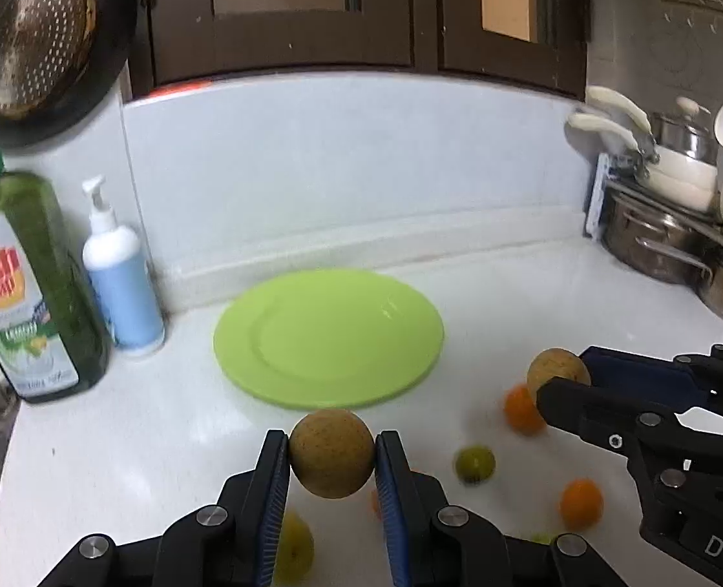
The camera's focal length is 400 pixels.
point column 494, row 511 distance from lens:
22 centimeters
distance camera to point column 28, row 433:
26 centimeters
estimated depth of point column 639, row 196:
52 centimeters
sensor-to-point column 386, row 1 distance:
43 centimeters
point column 391, row 175/point column 125, row 398 closer to camera:
Point column 125, row 398
spatial distance point column 391, row 175 to point column 386, row 1:
25 centimeters
point column 145, row 581 z distance from camera:
5 centimeters
